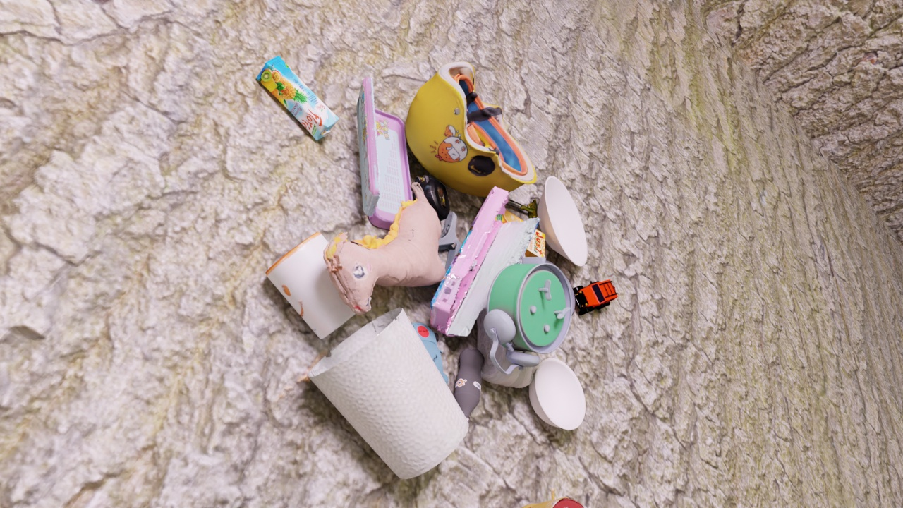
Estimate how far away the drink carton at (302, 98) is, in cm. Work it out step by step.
Opposite edges: (265, 64), (330, 131)
True span ≈ 13.5 cm
Span in pixels = √((330 − 265)² + (131 − 64)²) = 93 px
Focal length ≈ 650 px
Depth = focal length × true span ÷ span in pixels = 650 × 13.5 ÷ 93 = 94.4 cm
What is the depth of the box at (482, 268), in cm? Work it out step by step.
Opposite edges: (508, 191), (434, 329)
True span ≈ 22.7 cm
Span in pixels = √((508 − 434)² + (329 − 191)²) = 157 px
Depth = focal length × true span ÷ span in pixels = 650 × 22.7 ÷ 157 = 94.0 cm
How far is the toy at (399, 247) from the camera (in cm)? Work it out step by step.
Opposite edges: (337, 286), (441, 223)
True span ≈ 15.6 cm
Span in pixels = √((441 − 337)² + (286 − 223)²) = 122 px
Depth = focal length × true span ÷ span in pixels = 650 × 15.6 ÷ 122 = 83.1 cm
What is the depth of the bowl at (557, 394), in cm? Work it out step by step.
Opposite edges: (557, 358), (557, 427)
True span ≈ 10.5 cm
Span in pixels = 427 − 358 = 69 px
Depth = focal length × true span ÷ span in pixels = 650 × 10.5 ÷ 69 = 98.9 cm
